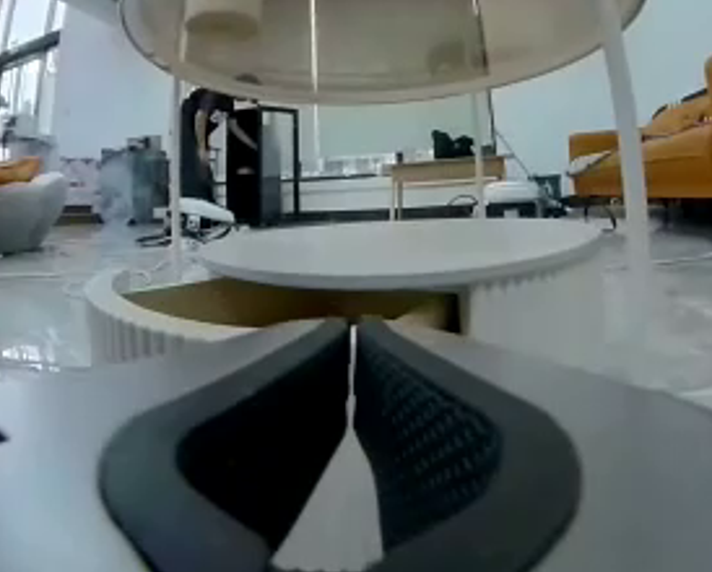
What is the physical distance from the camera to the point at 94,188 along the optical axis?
3.84m

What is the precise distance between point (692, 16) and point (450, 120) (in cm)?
218.4

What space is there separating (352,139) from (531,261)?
11.819 feet

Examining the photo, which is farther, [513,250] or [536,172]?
[536,172]

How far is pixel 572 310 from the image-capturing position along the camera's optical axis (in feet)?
0.95

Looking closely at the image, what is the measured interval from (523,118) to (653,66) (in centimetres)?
123.3

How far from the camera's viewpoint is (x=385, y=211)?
137.51 inches

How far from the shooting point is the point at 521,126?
3051mm

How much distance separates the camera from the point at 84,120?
4177 millimetres

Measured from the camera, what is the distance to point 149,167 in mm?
3649

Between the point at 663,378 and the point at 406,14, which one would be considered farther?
the point at 663,378

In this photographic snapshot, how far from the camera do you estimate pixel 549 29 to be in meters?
0.36

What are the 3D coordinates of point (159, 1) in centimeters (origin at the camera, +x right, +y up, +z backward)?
(-18.4, 23.9, -26.5)

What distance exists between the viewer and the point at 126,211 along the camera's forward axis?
3.61m

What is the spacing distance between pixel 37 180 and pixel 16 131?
3.39 m

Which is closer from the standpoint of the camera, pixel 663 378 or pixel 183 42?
pixel 183 42

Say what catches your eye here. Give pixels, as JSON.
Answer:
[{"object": "open drawer", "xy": [271, 305]}]

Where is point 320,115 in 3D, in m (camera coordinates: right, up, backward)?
(-0.359, 1.642, -3.597)
